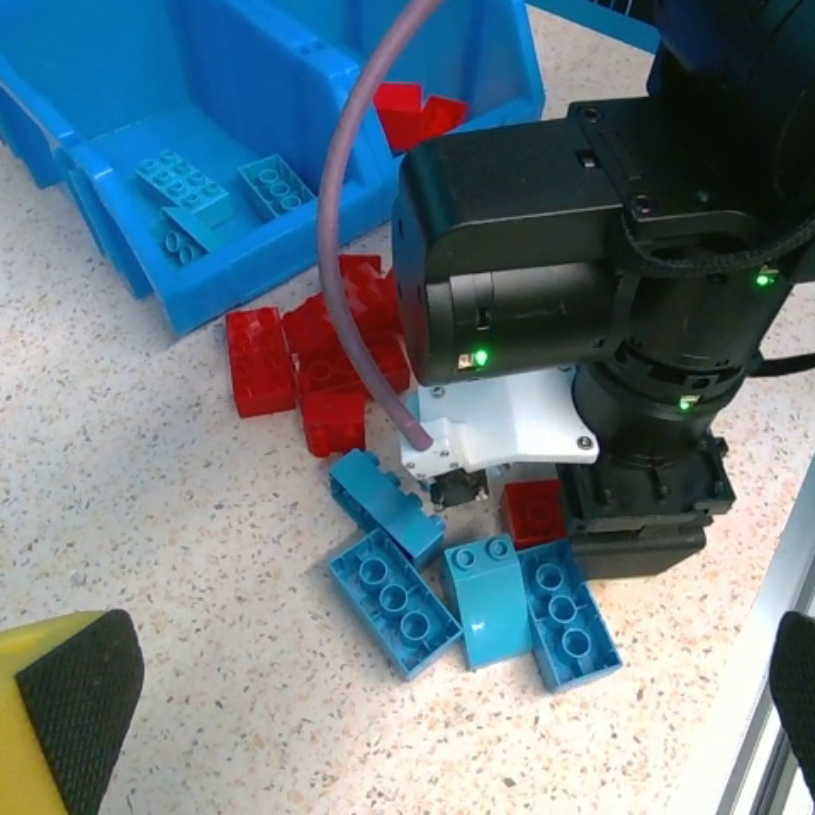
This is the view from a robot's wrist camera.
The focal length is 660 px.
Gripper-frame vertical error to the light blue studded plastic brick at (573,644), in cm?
16 centimetres down.

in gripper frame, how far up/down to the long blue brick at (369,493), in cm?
11 centimetres down.

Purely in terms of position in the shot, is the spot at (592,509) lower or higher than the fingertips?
Higher.

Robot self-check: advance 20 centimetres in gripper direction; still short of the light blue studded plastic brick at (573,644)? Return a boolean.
False

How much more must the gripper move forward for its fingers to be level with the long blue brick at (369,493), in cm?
20 centimetres.

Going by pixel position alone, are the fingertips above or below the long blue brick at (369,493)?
Below.

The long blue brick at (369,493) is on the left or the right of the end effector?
Left.

